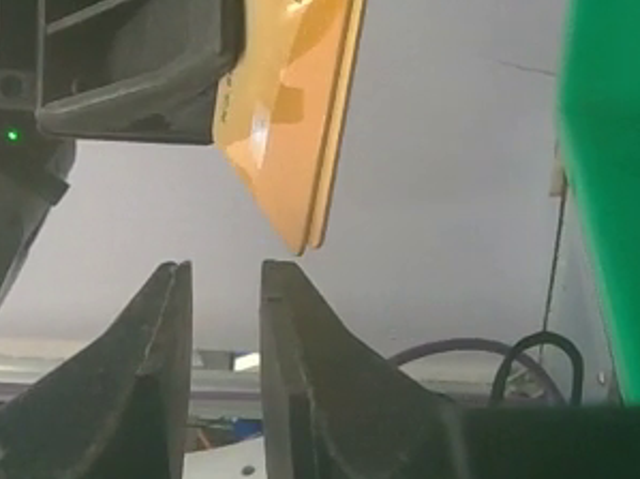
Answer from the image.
1. depth from camera for the surface at (x=290, y=238)
14.2 centimetres
2. How distant is the surface at (x=382, y=140) from the surface at (x=341, y=63)?
56.8 centimetres
3. Tell me how far into the scene the surface at (x=476, y=114) sits, measured from the camera.
67.1 centimetres
4. Let me know whether the surface at (x=382, y=140) is farther from the camera than 100 centimetres. True or false?
False
